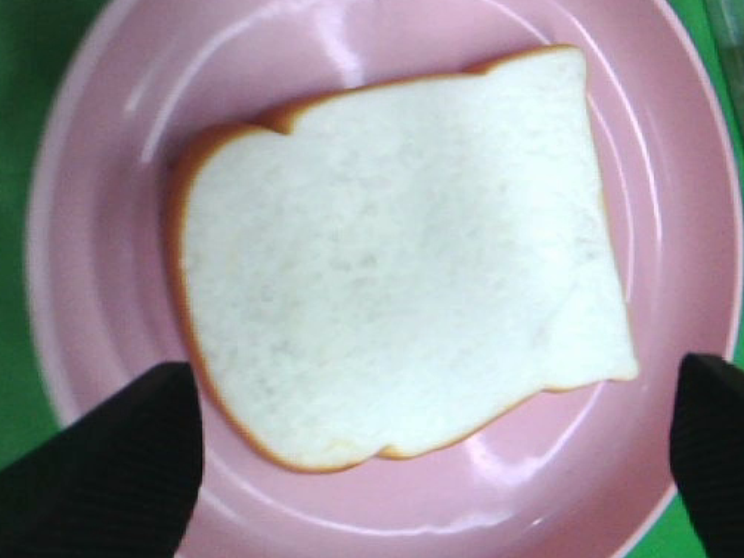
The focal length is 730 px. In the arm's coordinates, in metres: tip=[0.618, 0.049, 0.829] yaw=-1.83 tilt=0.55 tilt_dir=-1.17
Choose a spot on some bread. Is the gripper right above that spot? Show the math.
Bread: at (394, 264)
Spot straight below the gripper: (308, 332)
Offset right in the image: about 0.023 m
Offset up in the image: about 0.016 m
Image right, in the arm's axes = (cos(yaw), sin(yaw)) = (cos(-1.83), sin(-1.83)) = (-0.256, -0.967)
Image up, in the arm's axes = (-sin(yaw), cos(yaw)) = (0.967, -0.256)
Move = offset right * image right + offset up * image up = 0.023 * (-0.256, -0.967) + 0.016 * (0.967, -0.256) = (0.010, -0.026) m
Target = tip + move = (0.618, 0.049) + (0.010, -0.026) = (0.628, 0.023) m
Distance to move = sqrt(0.010^2 + (-0.026)^2) = 0.028 m
Lined up (within 0.02 m)? 0.028 >= 0.02, so no
